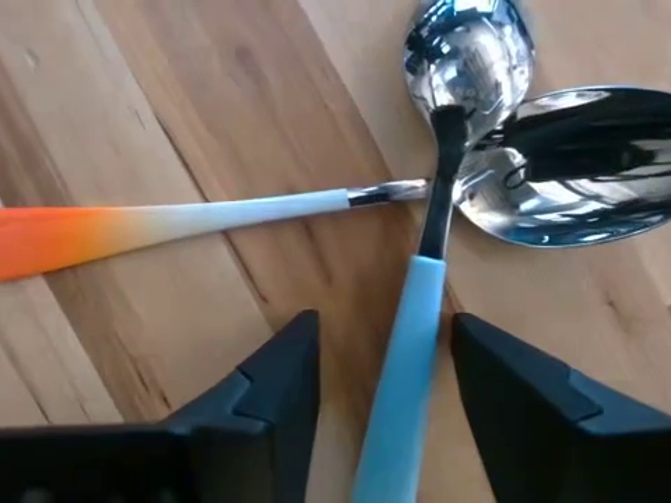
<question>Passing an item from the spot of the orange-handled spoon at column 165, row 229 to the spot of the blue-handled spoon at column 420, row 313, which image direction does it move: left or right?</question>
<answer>right</answer>
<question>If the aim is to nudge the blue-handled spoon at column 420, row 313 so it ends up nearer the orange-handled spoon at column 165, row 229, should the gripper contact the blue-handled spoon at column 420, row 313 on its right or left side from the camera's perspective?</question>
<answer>right</answer>
